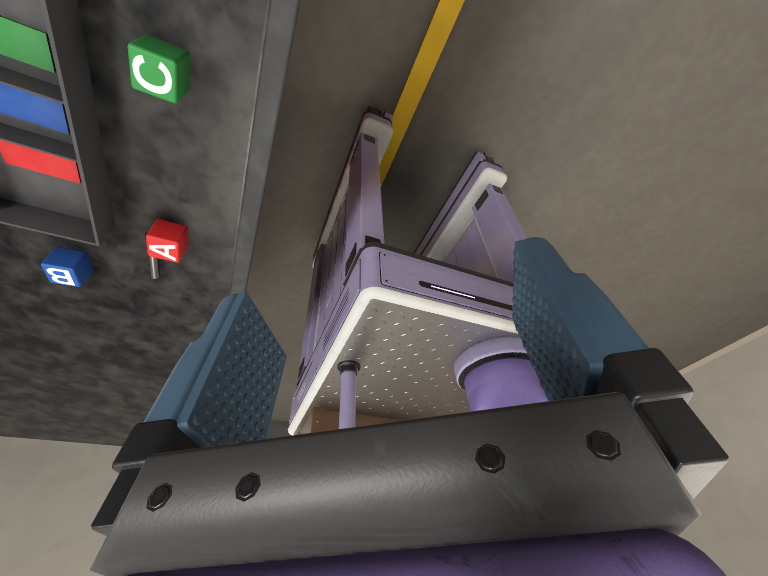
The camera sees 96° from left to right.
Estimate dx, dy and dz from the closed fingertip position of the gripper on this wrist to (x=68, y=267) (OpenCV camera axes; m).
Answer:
(-0.516, -0.040, 0.429)

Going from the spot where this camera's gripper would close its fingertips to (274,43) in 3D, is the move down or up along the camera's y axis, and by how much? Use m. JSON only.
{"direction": "up", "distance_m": 0.282}

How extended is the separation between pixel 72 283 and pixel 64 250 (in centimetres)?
5.7

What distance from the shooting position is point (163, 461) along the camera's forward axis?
0.229ft

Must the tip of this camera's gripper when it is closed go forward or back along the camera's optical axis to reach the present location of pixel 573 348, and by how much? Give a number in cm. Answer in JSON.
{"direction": "back", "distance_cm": 5.1}

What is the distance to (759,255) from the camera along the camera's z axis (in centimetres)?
190.8

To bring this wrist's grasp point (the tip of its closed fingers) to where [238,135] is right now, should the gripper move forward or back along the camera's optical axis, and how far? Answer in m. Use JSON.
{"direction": "forward", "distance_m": 0.331}

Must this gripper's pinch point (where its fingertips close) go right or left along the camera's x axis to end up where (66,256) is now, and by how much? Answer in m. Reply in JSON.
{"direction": "left", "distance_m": 0.531}

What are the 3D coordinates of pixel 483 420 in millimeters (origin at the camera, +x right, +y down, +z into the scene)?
(18, 24, 62)

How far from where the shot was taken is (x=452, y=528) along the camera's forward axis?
5.1 centimetres

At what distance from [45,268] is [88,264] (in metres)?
0.055

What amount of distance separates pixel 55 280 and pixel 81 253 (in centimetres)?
5.9

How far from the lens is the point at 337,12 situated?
1.062 meters

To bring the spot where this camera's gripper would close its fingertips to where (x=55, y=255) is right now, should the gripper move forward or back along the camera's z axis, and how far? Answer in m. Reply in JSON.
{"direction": "forward", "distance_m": 0.436}

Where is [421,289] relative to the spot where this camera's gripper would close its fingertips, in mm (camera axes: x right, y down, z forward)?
(70, -4, 516)

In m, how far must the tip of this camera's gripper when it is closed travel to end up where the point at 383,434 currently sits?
0.070

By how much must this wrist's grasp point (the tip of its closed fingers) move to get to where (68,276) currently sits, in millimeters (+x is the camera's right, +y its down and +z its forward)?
(-526, -26, 439)

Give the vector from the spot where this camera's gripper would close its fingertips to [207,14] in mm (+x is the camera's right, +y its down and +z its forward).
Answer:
(-191, -301, 238)

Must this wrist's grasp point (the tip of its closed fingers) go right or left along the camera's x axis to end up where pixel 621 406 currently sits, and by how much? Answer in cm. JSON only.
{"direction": "right", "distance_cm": 4.0}

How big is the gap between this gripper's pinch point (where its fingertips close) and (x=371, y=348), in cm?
60.2
